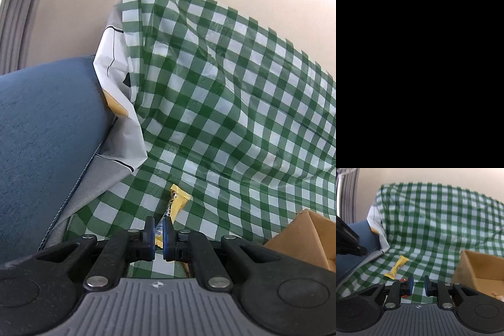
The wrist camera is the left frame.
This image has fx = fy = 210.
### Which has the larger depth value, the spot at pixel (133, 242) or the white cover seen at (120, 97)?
The white cover seen at (120, 97)

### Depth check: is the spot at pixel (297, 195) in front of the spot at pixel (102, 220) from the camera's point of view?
No

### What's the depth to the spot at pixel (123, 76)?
34.2 cm

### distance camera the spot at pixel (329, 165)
50.7 cm

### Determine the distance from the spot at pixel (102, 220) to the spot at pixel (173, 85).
29.8 cm

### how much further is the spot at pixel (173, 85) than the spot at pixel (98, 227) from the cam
13.7 cm

